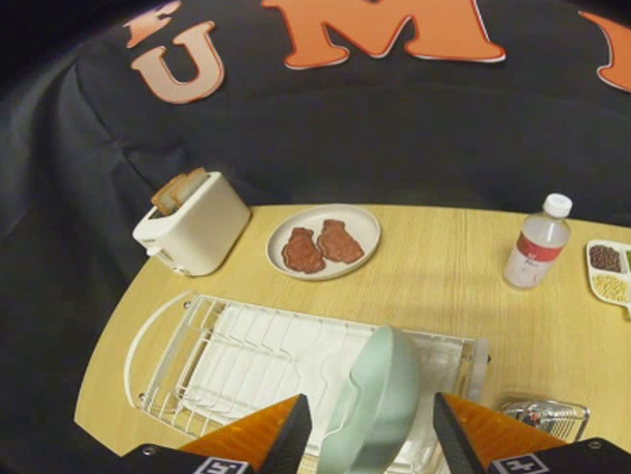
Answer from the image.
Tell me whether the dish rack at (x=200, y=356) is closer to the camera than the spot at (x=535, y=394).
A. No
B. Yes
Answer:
A
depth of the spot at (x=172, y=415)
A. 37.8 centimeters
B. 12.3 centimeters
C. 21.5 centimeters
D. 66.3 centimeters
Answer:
A
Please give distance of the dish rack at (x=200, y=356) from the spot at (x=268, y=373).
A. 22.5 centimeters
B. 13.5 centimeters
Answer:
B
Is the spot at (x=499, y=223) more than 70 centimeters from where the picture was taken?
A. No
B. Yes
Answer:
A
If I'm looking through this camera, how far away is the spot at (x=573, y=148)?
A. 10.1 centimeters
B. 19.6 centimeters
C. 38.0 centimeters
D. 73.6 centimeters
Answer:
C
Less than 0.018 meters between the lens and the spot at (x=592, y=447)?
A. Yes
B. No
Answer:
B
